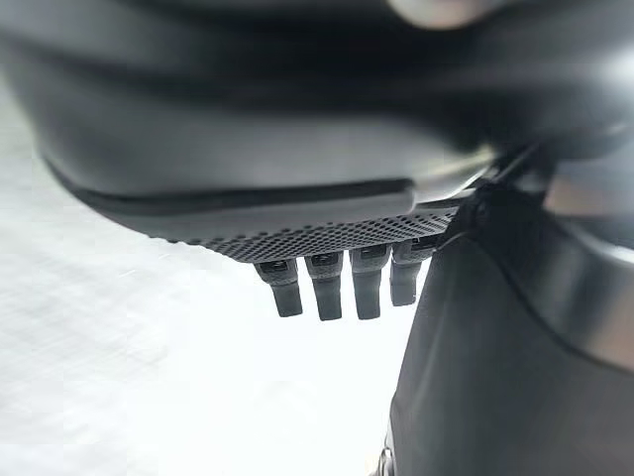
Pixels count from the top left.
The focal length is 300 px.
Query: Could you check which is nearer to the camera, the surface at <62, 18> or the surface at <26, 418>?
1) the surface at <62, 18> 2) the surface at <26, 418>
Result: 1)
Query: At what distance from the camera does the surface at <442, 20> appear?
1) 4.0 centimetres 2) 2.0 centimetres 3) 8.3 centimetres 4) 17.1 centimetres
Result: 1)
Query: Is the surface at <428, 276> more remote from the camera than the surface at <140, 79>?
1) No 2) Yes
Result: 2)
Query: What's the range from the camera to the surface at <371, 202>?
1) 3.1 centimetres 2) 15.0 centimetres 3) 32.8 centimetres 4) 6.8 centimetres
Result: 4)
